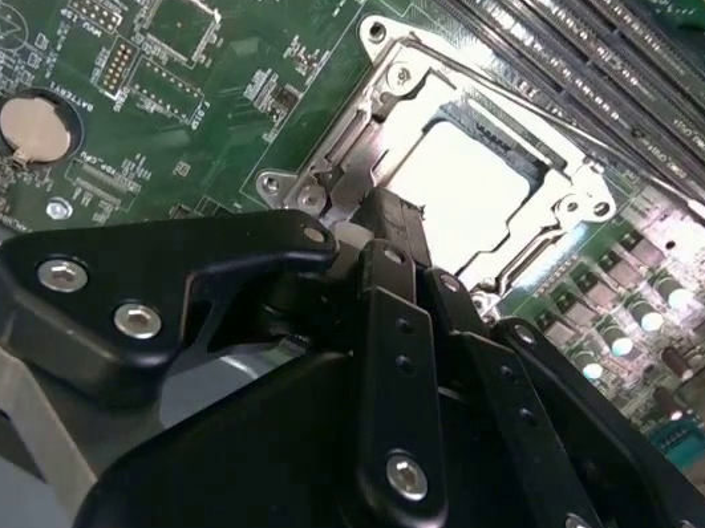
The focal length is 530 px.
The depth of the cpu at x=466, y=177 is 161 mm.
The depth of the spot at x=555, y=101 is 157 mm.
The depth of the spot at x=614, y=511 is 89 mm.
